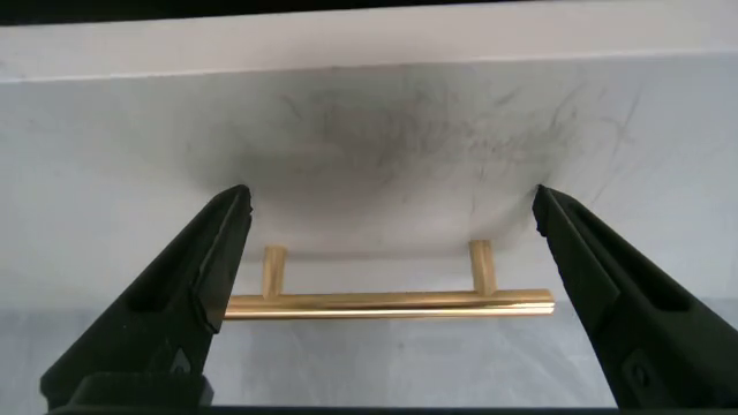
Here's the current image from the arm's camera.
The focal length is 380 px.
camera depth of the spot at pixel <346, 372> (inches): 23
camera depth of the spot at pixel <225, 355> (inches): 25
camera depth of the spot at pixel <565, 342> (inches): 23
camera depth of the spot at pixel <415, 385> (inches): 23
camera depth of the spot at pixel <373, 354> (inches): 24
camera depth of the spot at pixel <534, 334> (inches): 24
